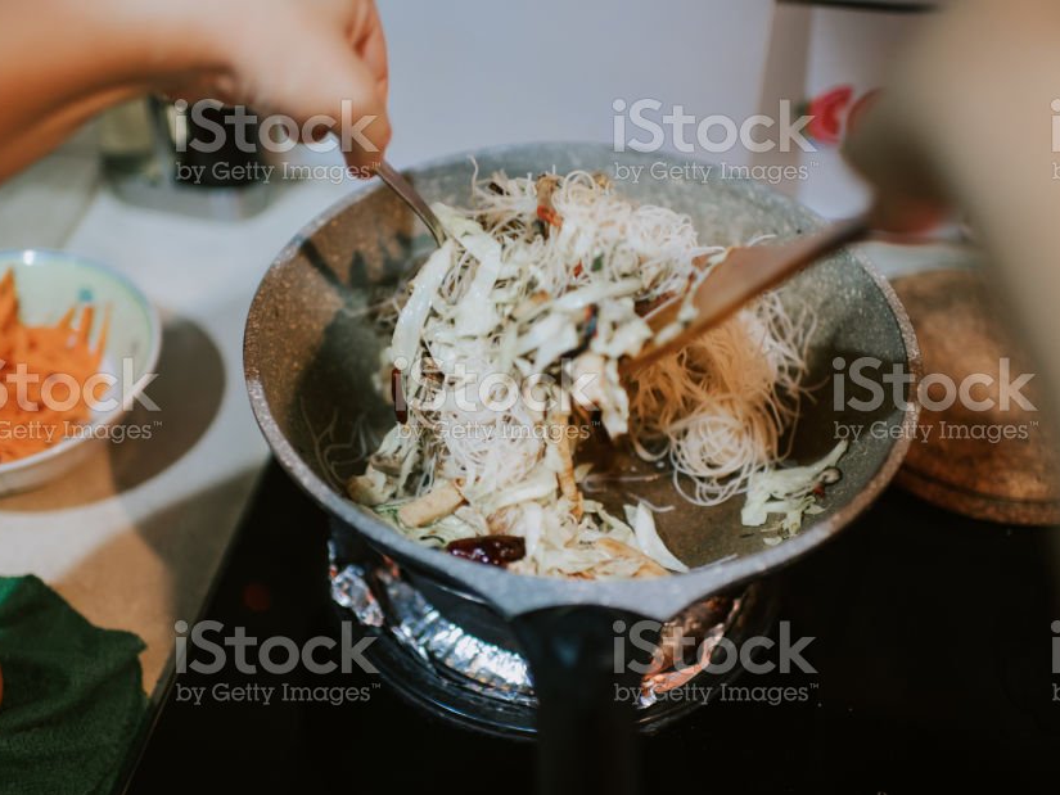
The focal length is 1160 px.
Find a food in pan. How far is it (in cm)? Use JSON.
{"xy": [567, 392], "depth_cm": 50.4}
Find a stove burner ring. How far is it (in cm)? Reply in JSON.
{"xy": [501, 669], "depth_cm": 50.6}
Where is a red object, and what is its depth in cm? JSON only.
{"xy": [488, 549], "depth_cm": 48.4}
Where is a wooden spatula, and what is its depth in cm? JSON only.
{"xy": [740, 285], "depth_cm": 45.6}
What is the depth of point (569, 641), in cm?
38.4
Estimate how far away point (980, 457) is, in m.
0.582
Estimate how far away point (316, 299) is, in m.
0.535
